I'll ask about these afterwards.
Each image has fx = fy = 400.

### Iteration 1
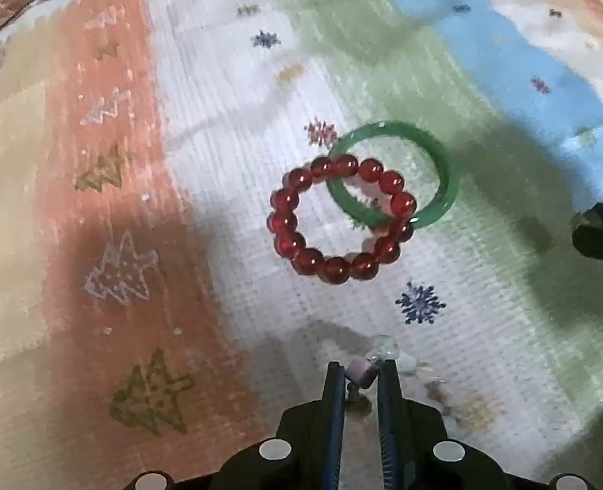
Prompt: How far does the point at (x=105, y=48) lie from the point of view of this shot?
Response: It's 11.5in away.

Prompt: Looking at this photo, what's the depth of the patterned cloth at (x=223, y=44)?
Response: It's 11.2in away.

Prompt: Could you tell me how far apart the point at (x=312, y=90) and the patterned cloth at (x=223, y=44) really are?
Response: I get 3.7in.


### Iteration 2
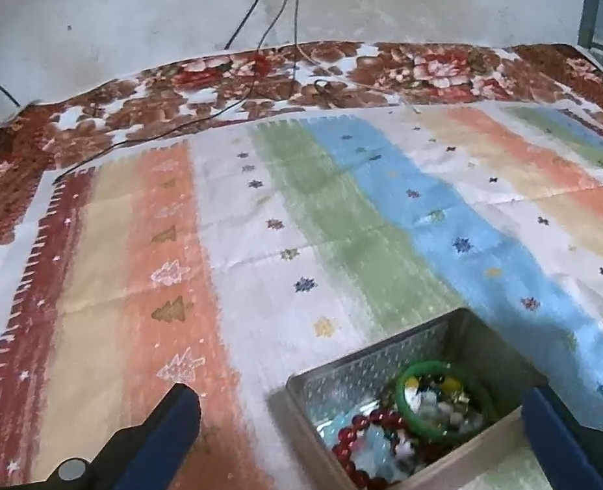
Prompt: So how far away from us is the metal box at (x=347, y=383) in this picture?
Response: The metal box at (x=347, y=383) sits about 9.9in away.

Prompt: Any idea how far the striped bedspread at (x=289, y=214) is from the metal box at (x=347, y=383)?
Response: About 11.3in.

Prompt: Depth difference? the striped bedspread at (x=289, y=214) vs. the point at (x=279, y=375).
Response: Depth difference is 7.9in.

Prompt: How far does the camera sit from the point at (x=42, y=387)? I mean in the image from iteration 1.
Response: About 6.4in from the camera.

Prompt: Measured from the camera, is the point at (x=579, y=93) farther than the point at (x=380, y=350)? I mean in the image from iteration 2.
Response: Yes.

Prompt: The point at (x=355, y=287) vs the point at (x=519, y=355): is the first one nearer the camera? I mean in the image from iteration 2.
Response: No.

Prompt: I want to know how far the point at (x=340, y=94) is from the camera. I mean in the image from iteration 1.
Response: Its depth is about 10.0in.

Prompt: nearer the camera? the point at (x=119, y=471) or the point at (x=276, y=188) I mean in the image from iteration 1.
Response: The point at (x=119, y=471) is nearer the lens.

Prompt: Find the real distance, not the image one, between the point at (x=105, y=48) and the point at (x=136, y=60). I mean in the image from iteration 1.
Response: Roughly 2.0in.

